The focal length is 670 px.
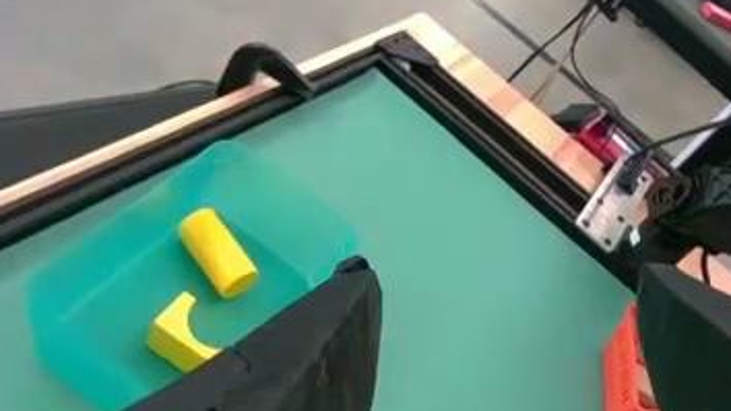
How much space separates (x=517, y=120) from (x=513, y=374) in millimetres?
357

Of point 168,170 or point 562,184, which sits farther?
point 562,184

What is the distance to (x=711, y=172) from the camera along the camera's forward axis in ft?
1.988

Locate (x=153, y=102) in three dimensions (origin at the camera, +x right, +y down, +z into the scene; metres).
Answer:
(-0.311, -0.155, 1.037)

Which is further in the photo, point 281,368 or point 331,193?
point 331,193

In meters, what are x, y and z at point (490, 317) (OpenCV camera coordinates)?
(0.111, 0.098, 0.586)

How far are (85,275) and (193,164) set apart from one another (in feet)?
0.329

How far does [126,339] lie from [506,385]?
289 millimetres

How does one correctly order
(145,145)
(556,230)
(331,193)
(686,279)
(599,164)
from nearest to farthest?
(686,279)
(145,145)
(331,193)
(556,230)
(599,164)

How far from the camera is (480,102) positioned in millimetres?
783

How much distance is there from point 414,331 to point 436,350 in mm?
23

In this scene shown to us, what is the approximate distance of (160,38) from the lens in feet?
6.360

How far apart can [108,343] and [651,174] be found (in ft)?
2.087

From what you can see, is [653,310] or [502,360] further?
[502,360]

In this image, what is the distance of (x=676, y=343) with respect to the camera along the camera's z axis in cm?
8.8

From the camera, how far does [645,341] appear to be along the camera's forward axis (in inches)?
3.93

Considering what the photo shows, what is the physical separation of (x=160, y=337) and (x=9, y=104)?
1380 millimetres

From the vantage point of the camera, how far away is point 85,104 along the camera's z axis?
991mm

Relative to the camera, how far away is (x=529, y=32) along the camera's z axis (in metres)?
2.929

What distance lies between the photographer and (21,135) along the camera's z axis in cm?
92.5

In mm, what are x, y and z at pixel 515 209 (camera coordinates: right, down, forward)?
(159, 4, 695)

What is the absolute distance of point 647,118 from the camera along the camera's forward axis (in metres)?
2.795

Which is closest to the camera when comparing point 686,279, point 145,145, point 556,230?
point 686,279
